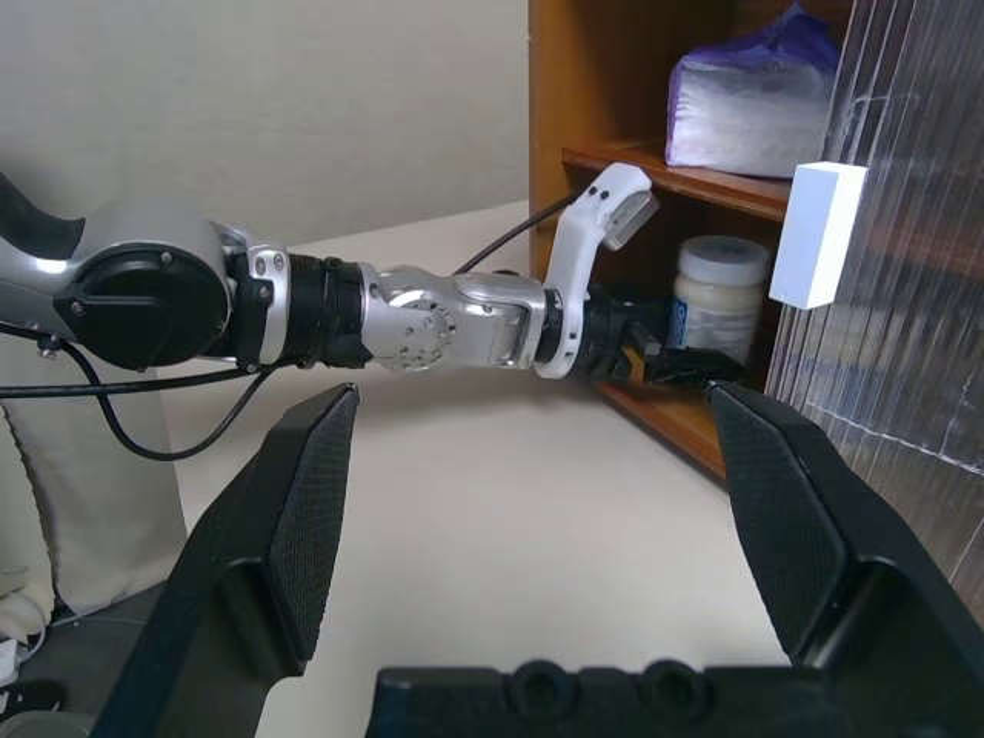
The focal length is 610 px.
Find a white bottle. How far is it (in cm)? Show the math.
Pixel: (723, 275)
Edges: (706, 347), (729, 238)
Apparent size = sqrt((729 - 706)**2 + (347 - 238)**2) = 111 px
Actual size ~ 6.6 cm
Depth = focal length * actual size / apparent size = 610 * 6.6 / 111 = 36.3 cm
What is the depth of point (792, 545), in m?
0.078
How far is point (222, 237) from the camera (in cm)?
29.1
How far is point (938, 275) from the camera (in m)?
0.226
